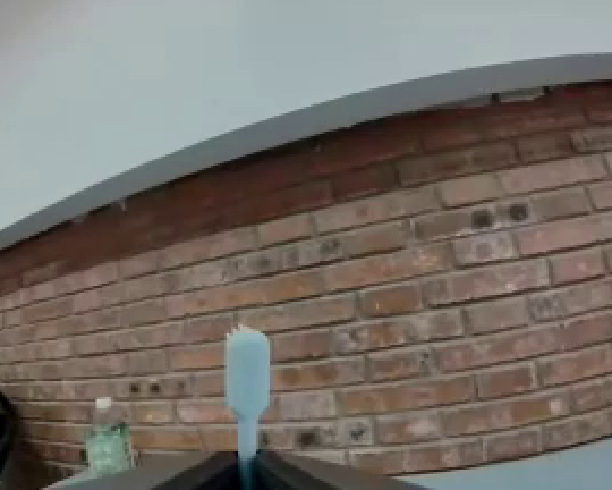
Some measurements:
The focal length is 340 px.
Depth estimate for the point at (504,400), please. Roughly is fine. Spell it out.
fifty-six centimetres

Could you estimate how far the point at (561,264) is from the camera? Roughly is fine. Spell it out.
fifty-nine centimetres

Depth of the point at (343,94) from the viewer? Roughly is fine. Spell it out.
fifty-nine centimetres

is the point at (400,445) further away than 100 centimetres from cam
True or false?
false

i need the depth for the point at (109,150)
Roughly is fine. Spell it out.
sixty-eight centimetres

